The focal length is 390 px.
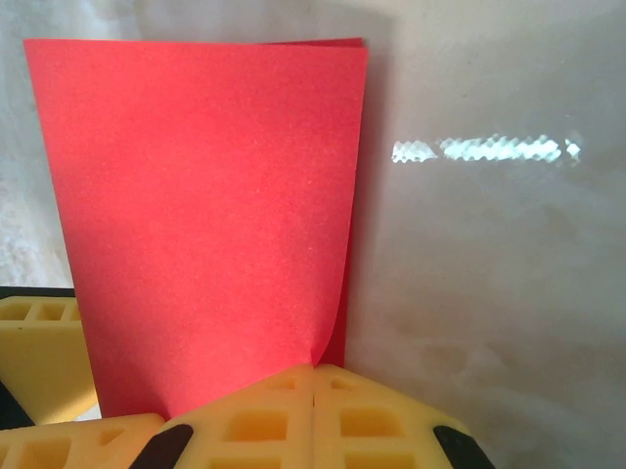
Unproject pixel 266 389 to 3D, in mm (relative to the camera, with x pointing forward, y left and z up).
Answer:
(77, 9, -30)

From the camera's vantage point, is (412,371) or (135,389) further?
(135,389)

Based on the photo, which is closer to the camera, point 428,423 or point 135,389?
point 428,423

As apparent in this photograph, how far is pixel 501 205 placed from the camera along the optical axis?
6.1 cm

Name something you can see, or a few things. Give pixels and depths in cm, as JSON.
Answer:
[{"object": "rectangle", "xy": [206, 215], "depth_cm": 8.7}]

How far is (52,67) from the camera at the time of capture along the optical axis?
0.082 meters

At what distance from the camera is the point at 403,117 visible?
0.067 meters

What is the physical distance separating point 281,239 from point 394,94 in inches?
1.46

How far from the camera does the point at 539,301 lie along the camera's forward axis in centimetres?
6.2

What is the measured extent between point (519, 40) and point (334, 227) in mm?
44

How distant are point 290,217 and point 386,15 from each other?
41mm

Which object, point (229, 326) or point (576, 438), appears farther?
point (229, 326)

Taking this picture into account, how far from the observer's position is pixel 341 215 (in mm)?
78

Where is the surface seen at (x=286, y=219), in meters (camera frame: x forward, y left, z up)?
(0.082, 0.006, 0.004)

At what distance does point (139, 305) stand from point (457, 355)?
77mm

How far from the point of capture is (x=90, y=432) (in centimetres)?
9.0

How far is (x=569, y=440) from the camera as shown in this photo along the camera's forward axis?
2.54 inches

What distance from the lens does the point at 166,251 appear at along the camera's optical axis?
0.092m
